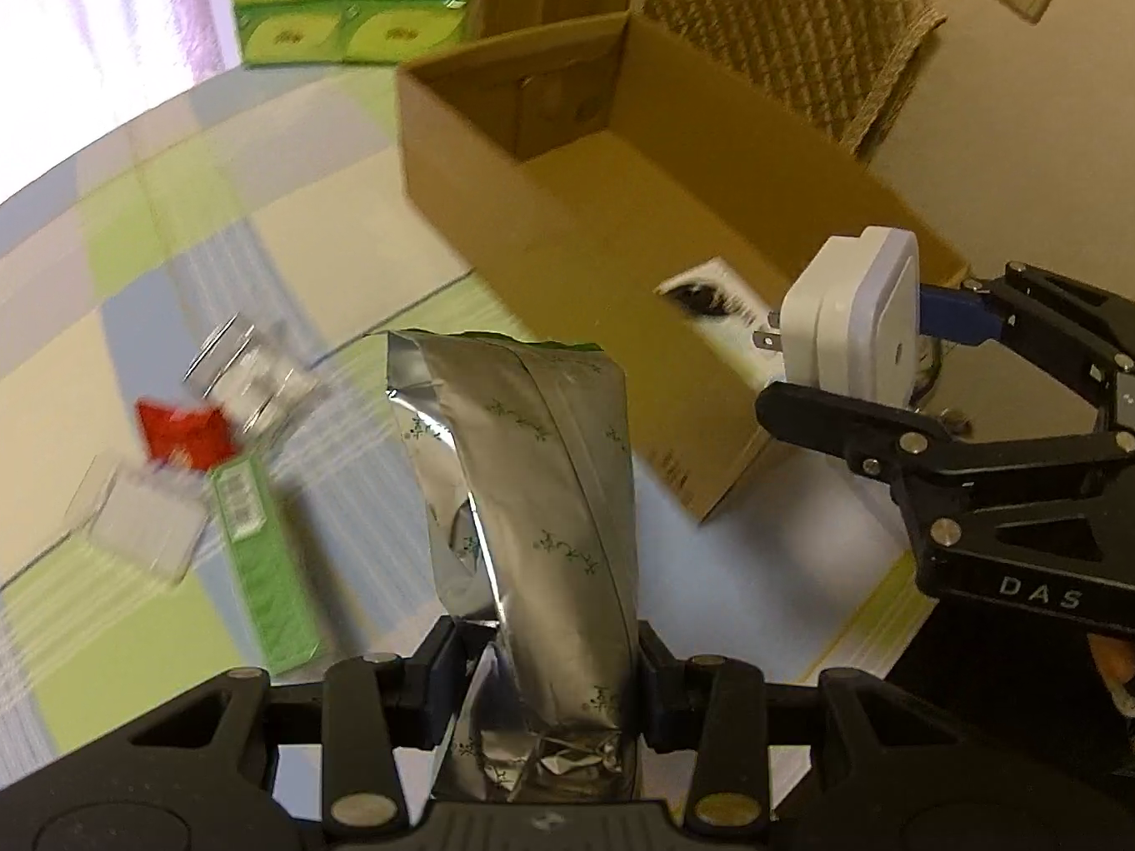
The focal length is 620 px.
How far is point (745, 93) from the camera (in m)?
0.371
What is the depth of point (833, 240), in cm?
16.2
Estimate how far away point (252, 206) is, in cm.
43.8
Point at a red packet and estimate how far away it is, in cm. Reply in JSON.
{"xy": [183, 436], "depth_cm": 31.8}
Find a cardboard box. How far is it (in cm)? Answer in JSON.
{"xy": [586, 158], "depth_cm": 49.1}
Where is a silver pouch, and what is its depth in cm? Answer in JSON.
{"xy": [517, 440], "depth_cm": 11.9}
